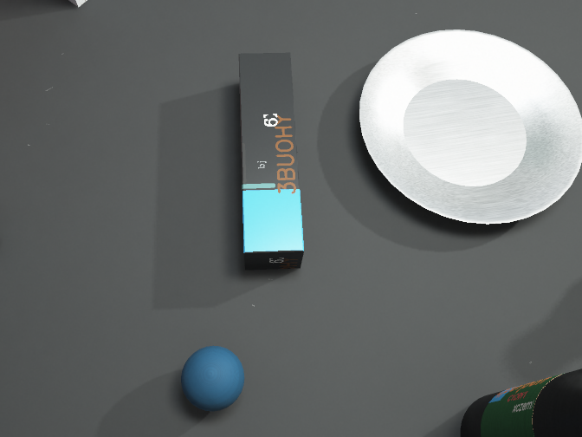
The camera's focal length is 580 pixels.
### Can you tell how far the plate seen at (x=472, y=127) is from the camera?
Somewhere near 19.6 inches.

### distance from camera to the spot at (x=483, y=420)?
Around 14.5 inches.

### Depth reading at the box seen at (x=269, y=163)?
The camera is 17.1 inches from the box seen at (x=269, y=163).

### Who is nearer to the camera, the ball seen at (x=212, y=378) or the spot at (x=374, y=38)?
The ball seen at (x=212, y=378), by the look of it.

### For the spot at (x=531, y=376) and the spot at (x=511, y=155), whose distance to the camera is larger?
The spot at (x=511, y=155) is the more distant one.

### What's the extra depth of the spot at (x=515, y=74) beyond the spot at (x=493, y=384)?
Approximately 3.6 inches.

